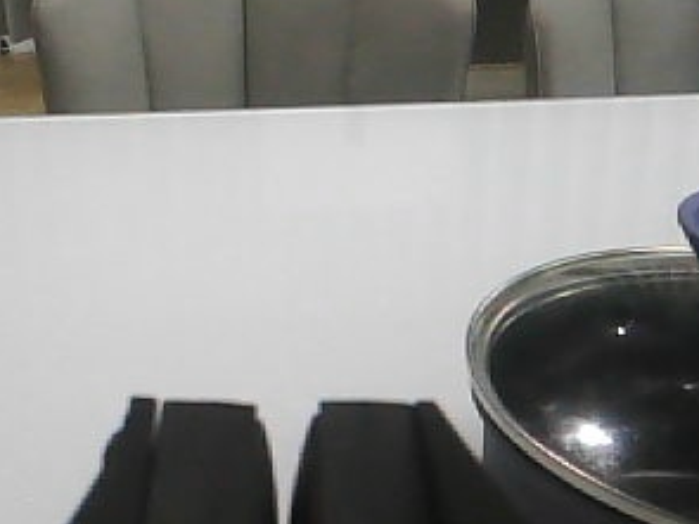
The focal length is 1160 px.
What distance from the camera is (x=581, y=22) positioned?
1277 mm

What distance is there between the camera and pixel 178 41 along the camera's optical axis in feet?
4.31

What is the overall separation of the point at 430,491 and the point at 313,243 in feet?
1.81

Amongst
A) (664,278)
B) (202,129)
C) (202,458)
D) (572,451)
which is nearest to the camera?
(202,458)

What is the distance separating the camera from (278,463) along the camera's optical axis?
45.6cm

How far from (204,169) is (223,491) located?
67.1cm

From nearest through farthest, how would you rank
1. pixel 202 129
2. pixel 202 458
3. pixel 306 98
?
pixel 202 458, pixel 202 129, pixel 306 98

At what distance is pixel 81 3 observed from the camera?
47.85 inches

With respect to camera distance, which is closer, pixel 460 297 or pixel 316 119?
pixel 460 297

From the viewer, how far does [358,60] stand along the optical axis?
132.0 centimetres

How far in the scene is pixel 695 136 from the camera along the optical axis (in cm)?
82.6

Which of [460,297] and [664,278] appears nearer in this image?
[664,278]

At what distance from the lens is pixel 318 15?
132.6 cm

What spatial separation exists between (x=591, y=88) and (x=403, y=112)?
496 millimetres

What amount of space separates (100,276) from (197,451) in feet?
1.71

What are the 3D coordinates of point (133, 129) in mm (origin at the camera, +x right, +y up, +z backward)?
(-157, 96, -833)

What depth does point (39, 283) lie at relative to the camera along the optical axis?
1.971 ft

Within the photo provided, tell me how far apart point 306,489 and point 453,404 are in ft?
1.32

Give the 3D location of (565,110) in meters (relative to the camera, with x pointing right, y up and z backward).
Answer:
(0.162, 0.114, -0.880)

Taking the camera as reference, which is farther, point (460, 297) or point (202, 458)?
point (460, 297)

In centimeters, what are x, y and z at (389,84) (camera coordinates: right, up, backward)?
(4.5, 20.1, -130.6)

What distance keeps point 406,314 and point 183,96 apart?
813 millimetres

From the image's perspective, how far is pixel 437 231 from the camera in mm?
671
